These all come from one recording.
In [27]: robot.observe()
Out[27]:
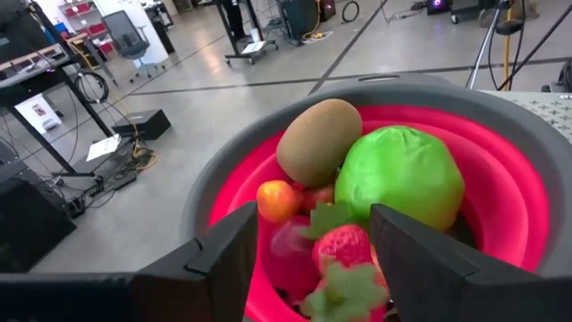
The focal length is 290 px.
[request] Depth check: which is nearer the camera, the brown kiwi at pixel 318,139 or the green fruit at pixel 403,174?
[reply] The green fruit
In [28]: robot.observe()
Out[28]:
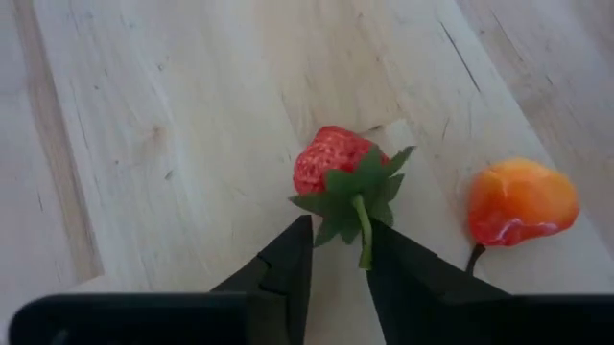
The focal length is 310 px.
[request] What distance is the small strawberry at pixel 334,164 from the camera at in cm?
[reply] 9.8 cm
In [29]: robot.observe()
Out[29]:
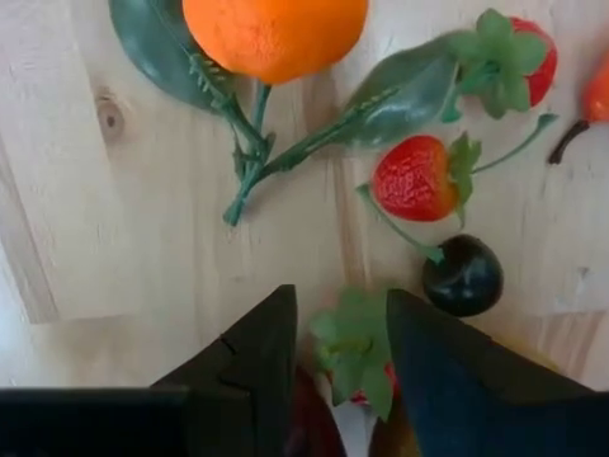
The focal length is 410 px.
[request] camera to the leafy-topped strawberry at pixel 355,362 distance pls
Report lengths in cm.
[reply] 14.0 cm
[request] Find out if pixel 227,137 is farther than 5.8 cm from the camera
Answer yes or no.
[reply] Yes
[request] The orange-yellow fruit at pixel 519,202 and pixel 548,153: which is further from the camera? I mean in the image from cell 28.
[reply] Pixel 548,153
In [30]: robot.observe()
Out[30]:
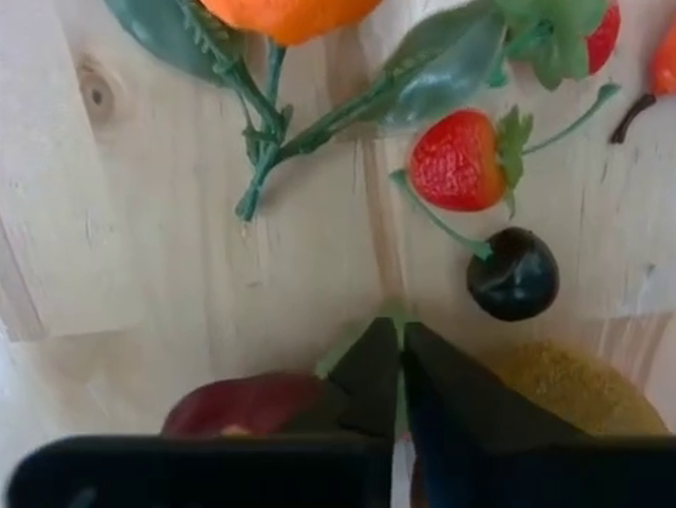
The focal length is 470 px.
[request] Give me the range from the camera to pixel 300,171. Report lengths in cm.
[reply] 12.8 cm
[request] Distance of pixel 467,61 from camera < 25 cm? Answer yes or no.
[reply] Yes
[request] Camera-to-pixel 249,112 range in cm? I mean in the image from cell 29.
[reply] 12.3 cm
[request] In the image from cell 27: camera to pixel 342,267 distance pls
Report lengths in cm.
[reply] 13.5 cm
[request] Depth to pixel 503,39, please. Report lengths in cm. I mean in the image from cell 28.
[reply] 13.4 cm
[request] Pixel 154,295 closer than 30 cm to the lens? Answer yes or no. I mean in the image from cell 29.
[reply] Yes
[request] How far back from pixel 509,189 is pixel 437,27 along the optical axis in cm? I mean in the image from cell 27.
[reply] 288.4 cm
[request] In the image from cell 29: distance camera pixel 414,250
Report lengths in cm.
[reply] 13.6 cm
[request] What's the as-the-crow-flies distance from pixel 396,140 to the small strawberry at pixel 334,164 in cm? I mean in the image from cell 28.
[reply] 3.9 cm
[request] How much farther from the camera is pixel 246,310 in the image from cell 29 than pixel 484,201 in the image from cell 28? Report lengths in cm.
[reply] 4.0 cm
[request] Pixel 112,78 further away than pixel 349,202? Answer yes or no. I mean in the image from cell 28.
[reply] Yes
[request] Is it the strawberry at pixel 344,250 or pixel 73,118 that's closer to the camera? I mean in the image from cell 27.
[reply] The strawberry at pixel 344,250
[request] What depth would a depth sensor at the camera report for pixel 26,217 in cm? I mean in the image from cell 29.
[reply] 13.6 cm
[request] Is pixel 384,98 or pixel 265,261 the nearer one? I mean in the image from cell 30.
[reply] Pixel 384,98
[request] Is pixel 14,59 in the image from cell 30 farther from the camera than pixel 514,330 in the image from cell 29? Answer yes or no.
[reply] No
